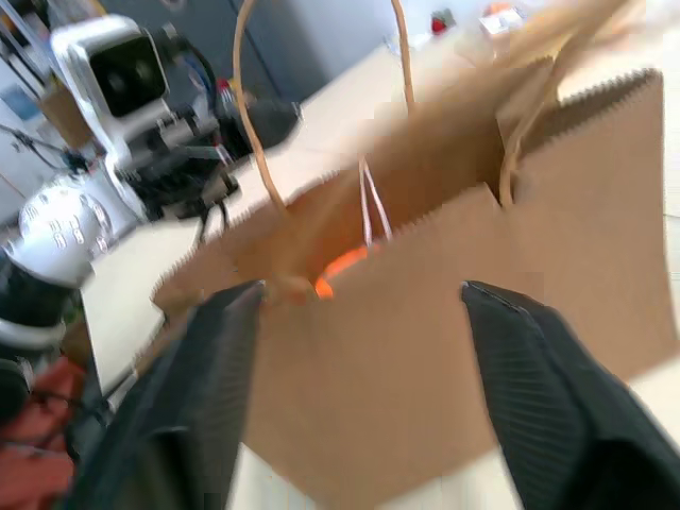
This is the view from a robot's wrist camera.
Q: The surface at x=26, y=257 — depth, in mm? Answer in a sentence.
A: The surface at x=26, y=257 appears at a camera distance of 268 millimetres.
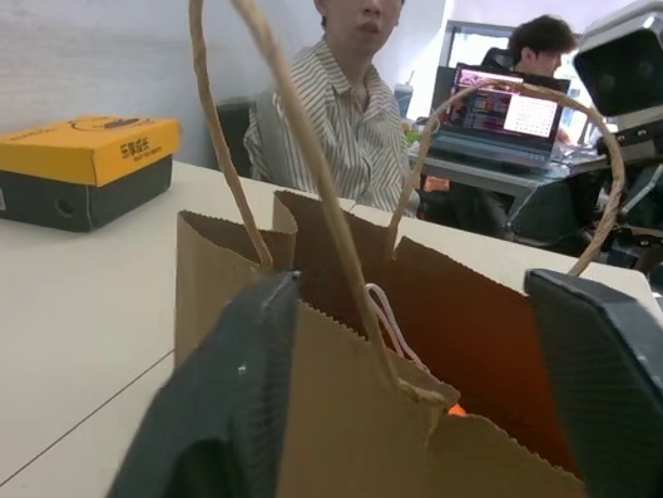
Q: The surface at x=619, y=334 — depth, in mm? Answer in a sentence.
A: The surface at x=619, y=334 appears at a camera distance of 67 millimetres.
